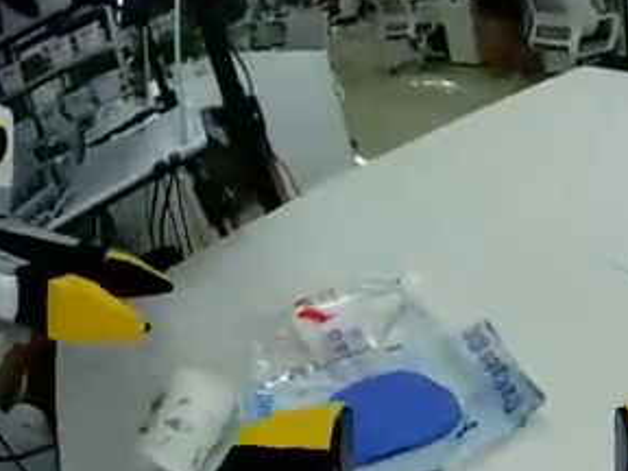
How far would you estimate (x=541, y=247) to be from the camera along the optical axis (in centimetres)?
42.9

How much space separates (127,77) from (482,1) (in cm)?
345.4

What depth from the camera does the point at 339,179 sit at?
726 mm

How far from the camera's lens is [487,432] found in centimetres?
28.1

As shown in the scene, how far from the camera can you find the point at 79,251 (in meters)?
0.271

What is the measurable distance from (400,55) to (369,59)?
0.337 m

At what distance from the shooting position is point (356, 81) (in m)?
4.587

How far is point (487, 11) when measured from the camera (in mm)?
3270

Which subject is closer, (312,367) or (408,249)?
(312,367)

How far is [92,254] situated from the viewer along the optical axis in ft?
0.887

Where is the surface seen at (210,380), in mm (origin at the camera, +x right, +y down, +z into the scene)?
(-89, 113, 351)

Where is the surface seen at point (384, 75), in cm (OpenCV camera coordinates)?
(68.8, -167.7, 460.0)

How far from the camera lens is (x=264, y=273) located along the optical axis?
56.5 cm

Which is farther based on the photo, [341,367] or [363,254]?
[363,254]

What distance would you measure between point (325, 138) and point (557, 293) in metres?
1.956

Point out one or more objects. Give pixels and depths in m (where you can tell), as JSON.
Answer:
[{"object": "small white cup", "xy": [186, 421], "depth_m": 0.328}, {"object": "clear packet", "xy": [406, 406]}]

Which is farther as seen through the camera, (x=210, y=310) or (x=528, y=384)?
(x=210, y=310)

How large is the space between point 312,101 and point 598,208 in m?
1.829
